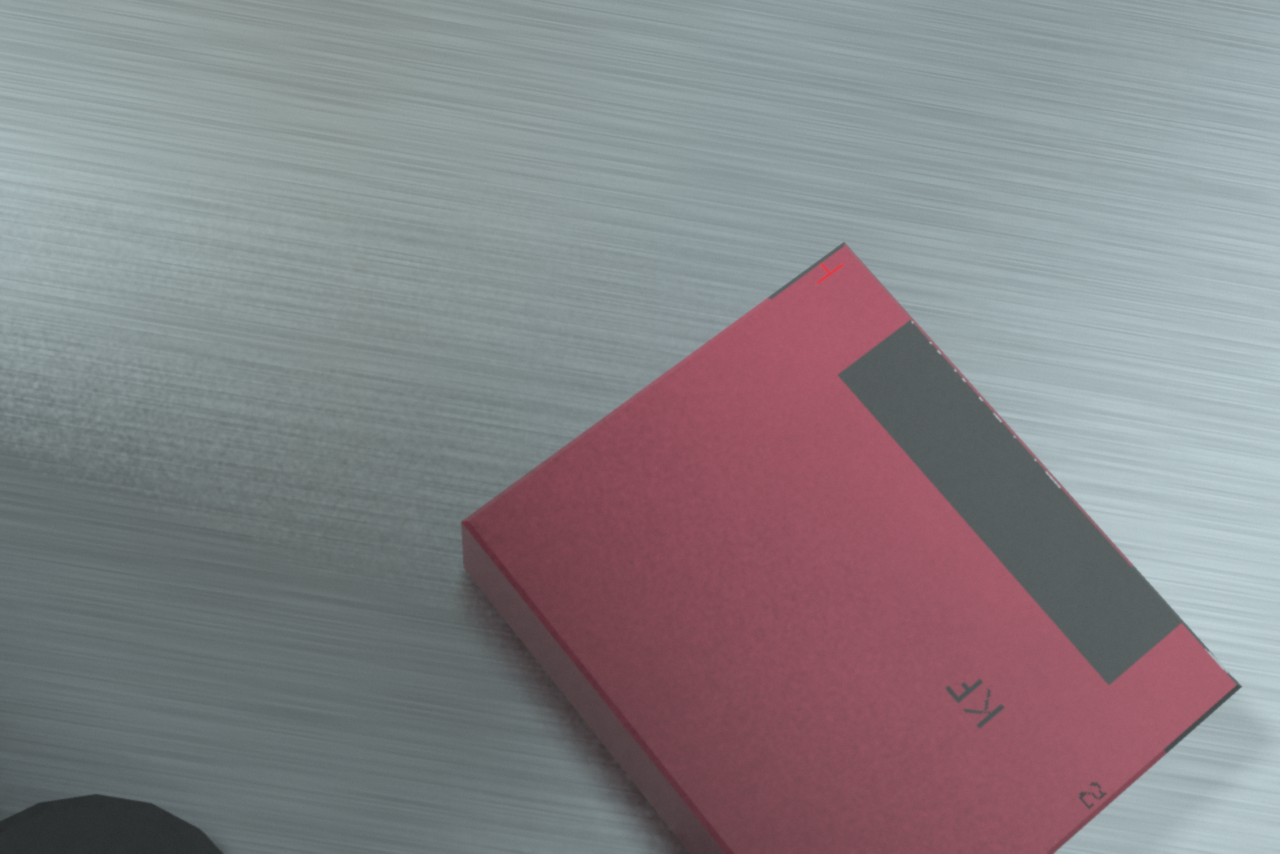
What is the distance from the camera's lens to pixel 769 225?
0.312m

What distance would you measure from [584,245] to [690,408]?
49mm

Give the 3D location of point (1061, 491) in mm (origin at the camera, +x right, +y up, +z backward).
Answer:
(62, -9, -271)

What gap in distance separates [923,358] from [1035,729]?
5.7 cm

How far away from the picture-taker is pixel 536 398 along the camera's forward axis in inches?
11.75

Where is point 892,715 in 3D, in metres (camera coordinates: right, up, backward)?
(0.035, -0.040, -0.258)

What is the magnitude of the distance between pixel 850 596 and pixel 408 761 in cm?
7.1

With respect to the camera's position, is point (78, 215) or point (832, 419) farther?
point (78, 215)

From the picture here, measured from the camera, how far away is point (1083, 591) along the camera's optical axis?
26.6 cm

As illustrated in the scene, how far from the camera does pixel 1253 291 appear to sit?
12.40 inches

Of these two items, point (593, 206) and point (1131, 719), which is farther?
point (593, 206)

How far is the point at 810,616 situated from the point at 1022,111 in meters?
0.111

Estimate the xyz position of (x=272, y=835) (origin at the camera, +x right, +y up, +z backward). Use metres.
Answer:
(-0.054, -0.060, -0.272)

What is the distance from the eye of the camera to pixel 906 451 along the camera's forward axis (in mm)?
272

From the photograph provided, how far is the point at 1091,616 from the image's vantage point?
265 millimetres

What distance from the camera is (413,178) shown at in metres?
0.310

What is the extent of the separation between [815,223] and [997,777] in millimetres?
103

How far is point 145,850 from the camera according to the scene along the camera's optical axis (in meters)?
0.261

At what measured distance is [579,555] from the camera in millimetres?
263
